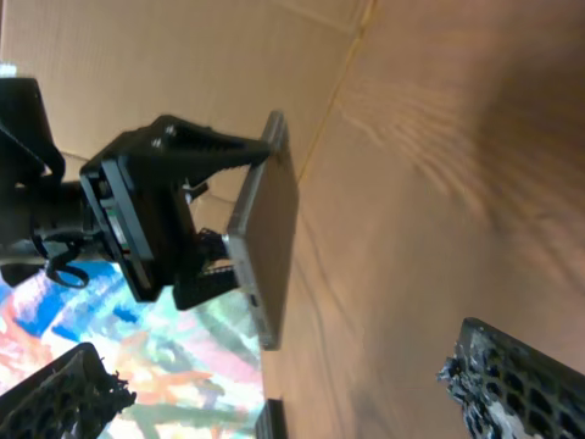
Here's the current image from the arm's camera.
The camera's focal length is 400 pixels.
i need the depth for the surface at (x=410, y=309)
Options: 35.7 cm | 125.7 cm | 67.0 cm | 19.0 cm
35.7 cm
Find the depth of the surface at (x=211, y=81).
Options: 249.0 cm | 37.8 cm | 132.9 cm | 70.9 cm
70.9 cm
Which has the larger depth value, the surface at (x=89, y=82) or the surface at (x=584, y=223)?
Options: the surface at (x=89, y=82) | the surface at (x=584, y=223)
the surface at (x=89, y=82)
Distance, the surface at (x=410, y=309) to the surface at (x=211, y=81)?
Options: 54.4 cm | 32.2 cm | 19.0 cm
54.4 cm
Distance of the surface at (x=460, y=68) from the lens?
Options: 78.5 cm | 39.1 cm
39.1 cm
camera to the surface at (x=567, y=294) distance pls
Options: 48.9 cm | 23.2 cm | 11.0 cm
23.2 cm
